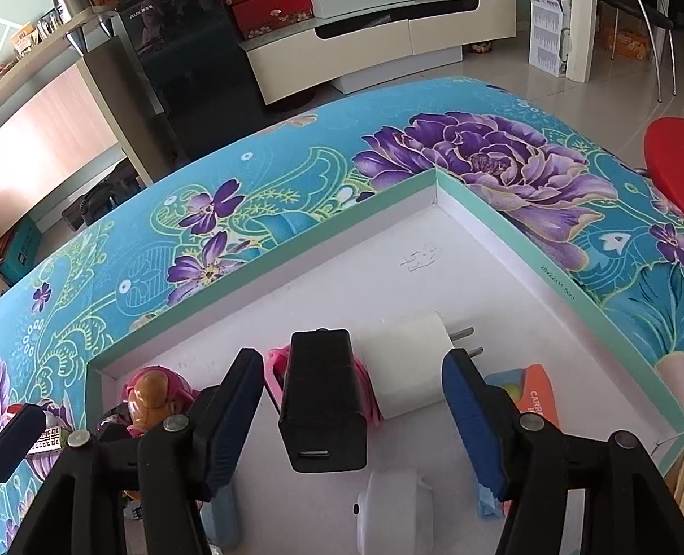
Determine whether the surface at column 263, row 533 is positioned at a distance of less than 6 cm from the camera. no
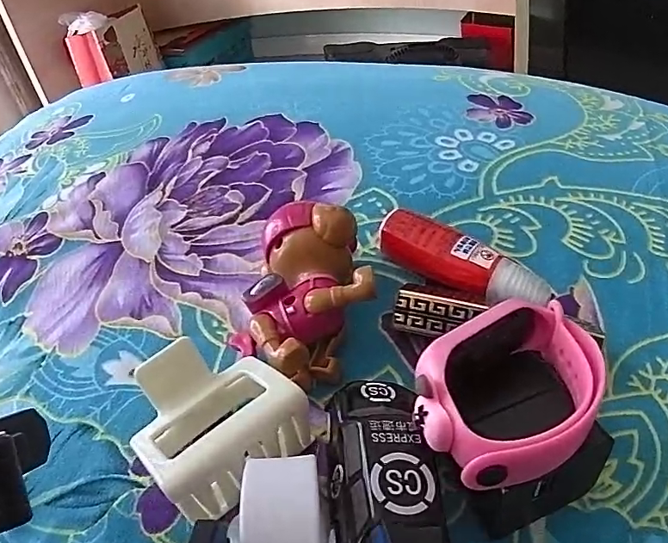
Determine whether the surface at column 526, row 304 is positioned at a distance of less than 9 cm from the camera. no
